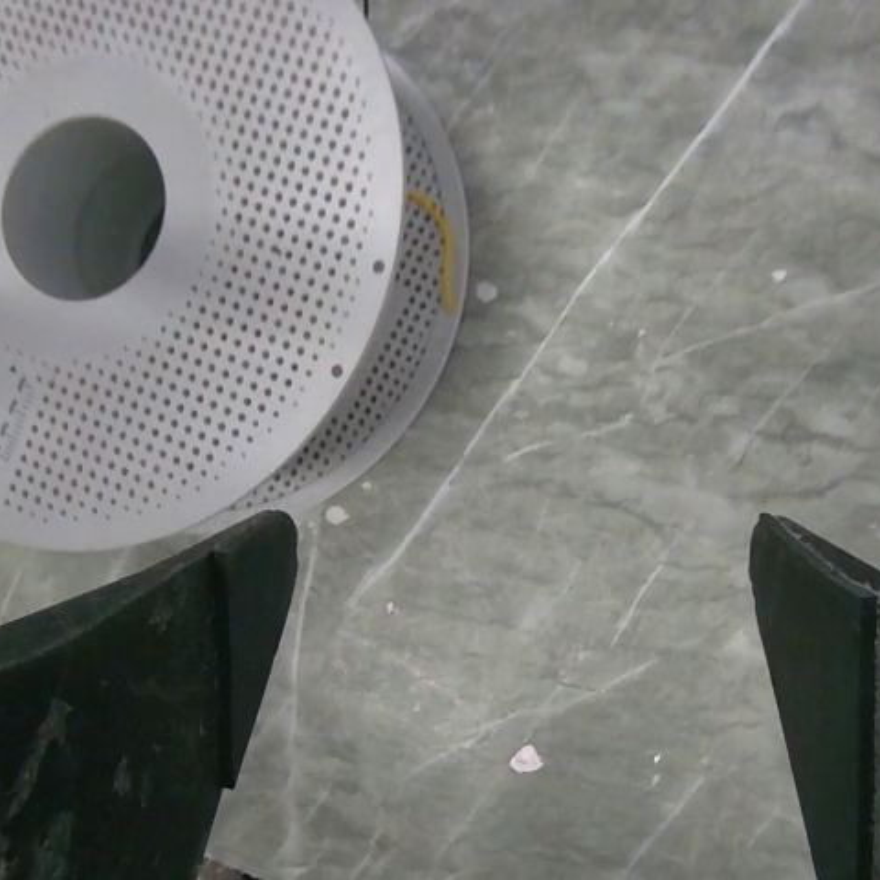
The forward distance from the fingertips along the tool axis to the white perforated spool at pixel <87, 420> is 0.067m.
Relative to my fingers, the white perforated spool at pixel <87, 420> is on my left.
